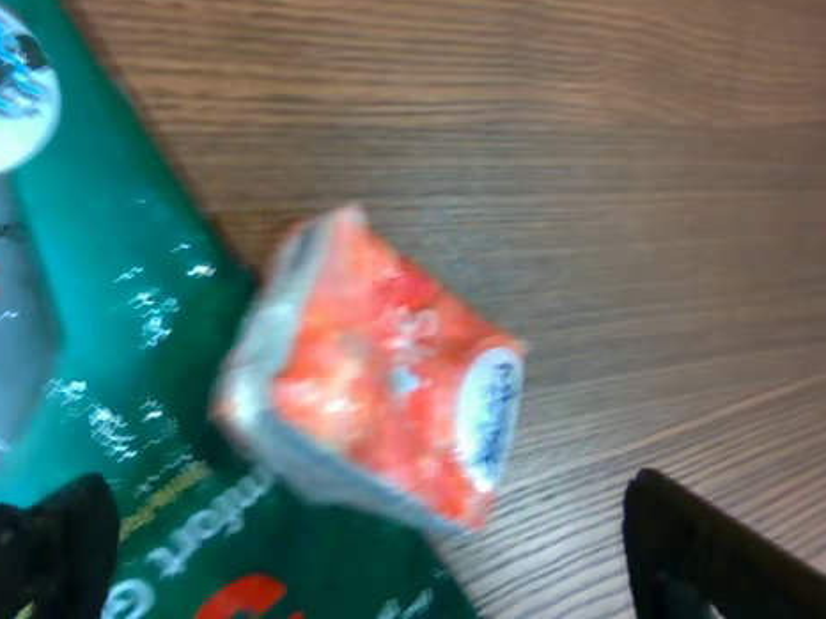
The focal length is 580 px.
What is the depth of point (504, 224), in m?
0.180
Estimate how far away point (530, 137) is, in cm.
18.1
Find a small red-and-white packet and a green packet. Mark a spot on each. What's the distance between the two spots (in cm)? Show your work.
Small red-and-white packet: pixel (376, 401), depth ≈ 12.5 cm
Green packet: pixel (71, 423), depth ≈ 11.8 cm
Difference across the image ≈ 6.3 cm
Depth difference = 12.5 − 11.8 = 0.7 cm
Total distance = √(difference across the image² + depth difference²) = √(6.3² + 0.7²) = 6.3 cm
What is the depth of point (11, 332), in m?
0.111
